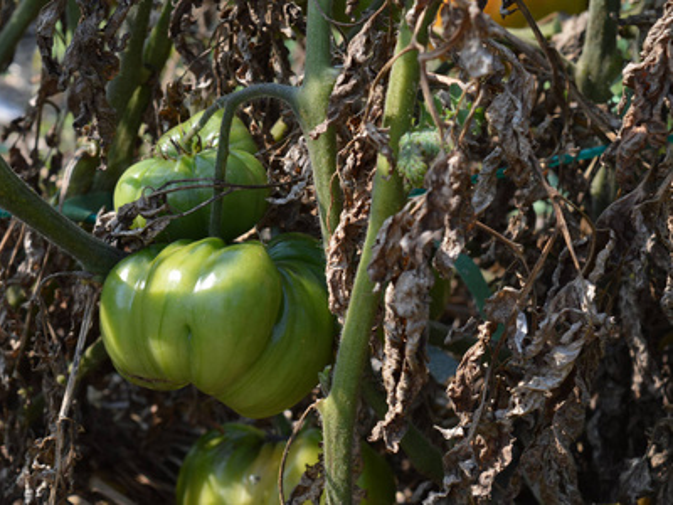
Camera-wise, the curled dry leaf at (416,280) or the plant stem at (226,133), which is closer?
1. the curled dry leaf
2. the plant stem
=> 1
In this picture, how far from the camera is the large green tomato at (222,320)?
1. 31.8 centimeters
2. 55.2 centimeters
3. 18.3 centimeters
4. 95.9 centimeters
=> 2
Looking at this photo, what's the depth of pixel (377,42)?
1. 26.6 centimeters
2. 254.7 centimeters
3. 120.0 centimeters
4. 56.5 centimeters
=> 4
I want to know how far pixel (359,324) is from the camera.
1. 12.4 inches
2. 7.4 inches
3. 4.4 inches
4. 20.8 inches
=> 4
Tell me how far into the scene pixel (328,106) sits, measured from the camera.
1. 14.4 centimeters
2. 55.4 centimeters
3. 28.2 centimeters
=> 2
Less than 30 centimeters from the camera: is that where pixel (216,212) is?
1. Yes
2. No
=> 2
